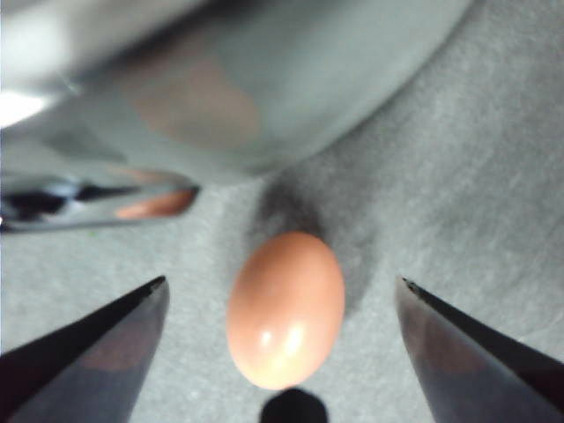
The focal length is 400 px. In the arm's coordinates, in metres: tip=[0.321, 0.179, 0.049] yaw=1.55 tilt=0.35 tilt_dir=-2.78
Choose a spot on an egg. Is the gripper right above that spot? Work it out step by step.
Egg: at (286, 308)
Spot straight below the gripper: (289, 286)
Offset right in the picture ≈ -0.001 m
Offset up in the picture ≈ -0.008 m
Picture right, in the arm's axes = (cos(yaw), sin(yaw)) = (cos(1.55), sin(1.55)) = (0.021, 1.000)
Picture up, in the arm's axes = (-sin(yaw), cos(yaw)) = (-1.000, 0.021)
Move = offset right · picture right + offset up · picture up = -0.001 · (0.021, 1.000) + (-0.008) · (-1.000, 0.021) = (0.008, -0.001) m
Target = tip + move = (0.321, 0.179) + (0.008, -0.001) = (0.329, 0.178) m
Length of the move = √(0.008² + (-0.001)²) = 0.008 m
Lined up (within 0.02 m)? 0.008 < 0.02, so yes
